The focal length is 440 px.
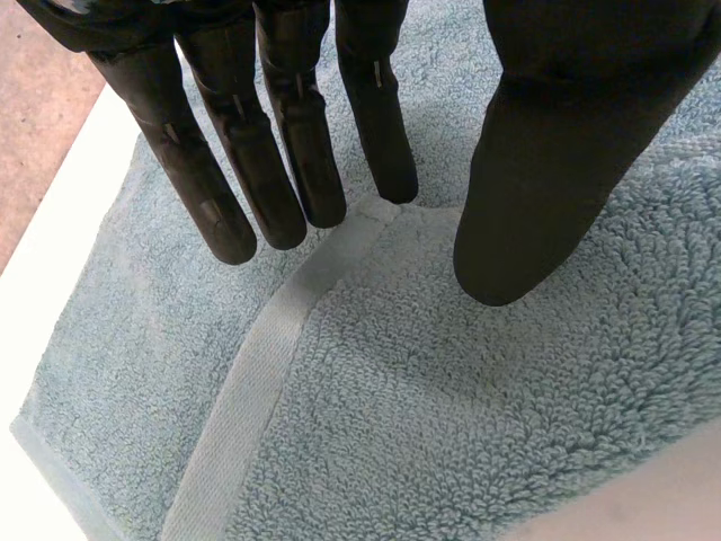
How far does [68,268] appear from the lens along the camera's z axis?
1.314 feet

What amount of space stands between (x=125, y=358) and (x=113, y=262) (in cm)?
7.9

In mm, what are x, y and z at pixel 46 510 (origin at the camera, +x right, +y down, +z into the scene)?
(-185, 138, 258)

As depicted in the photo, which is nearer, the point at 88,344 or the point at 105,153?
the point at 88,344

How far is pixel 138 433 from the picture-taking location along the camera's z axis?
21.1 cm

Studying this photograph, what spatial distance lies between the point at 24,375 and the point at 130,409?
213 millimetres

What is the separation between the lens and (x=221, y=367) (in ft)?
0.620

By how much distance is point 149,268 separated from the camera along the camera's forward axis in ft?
0.828

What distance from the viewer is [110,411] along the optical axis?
231 mm

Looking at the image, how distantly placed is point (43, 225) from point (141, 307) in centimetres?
32.8

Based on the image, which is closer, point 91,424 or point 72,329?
point 91,424

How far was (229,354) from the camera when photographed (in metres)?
0.189

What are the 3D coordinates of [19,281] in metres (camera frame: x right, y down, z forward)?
(-0.357, 0.007, 0.458)

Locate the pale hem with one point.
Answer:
[258, 384]

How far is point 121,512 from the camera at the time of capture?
0.201 metres

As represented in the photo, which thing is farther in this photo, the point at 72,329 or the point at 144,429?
the point at 72,329

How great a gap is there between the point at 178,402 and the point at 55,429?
0.117 meters

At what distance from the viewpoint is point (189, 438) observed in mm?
187
